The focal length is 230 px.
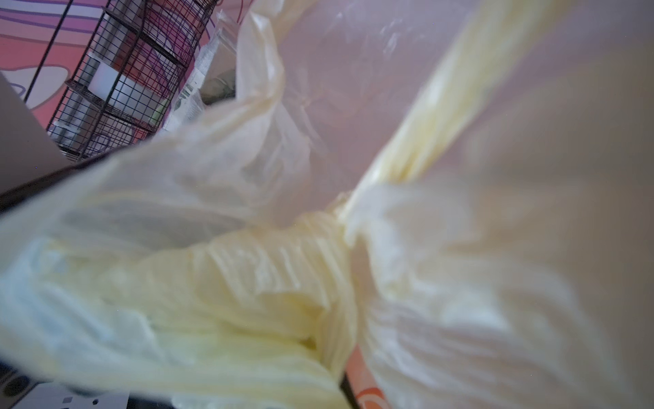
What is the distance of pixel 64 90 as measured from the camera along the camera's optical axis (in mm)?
413

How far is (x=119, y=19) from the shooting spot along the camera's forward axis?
15.65 inches

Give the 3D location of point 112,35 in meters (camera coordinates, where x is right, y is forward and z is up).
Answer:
(-0.353, 0.403, 0.279)

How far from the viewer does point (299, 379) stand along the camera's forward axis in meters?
0.064

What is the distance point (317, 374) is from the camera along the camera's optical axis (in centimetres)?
7.1

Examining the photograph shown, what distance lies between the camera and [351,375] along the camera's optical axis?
11.0 centimetres

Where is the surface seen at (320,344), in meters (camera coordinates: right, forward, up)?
(0.003, 0.094, -0.054)

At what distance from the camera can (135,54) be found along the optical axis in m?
0.435

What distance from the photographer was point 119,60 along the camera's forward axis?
42.4 cm

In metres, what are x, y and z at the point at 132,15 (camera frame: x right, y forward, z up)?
(-0.325, 0.411, 0.318)

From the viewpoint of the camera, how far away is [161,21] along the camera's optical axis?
17.41 inches

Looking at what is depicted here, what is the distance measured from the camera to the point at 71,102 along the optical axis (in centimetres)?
40.5
